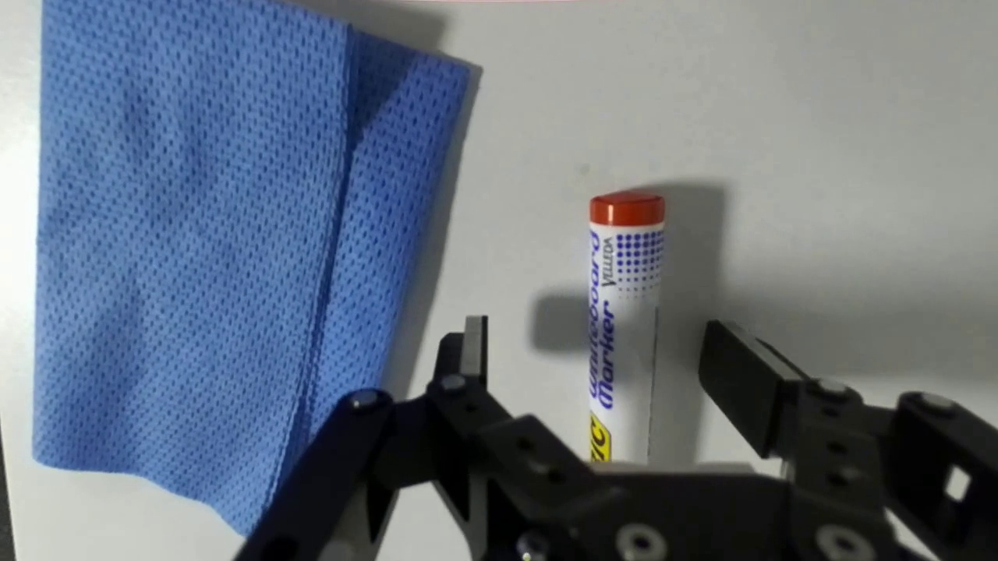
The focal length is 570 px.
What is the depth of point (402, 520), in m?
0.218
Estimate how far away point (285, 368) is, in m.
0.202
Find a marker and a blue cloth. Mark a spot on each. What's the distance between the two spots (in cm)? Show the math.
Marker: at (625, 211), depth ≈ 14.8 cm
Blue cloth: at (247, 125), depth ≈ 17.3 cm
Offset in the image plane ≈ 11.3 cm
Depth offset = 17.3 - 14.8 = 2.5 cm
Straight-line distance = √(offset in the image plane² + depth offset²) = √(11.3² + 2.5²) = 11.6 cm
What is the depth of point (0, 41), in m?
0.194
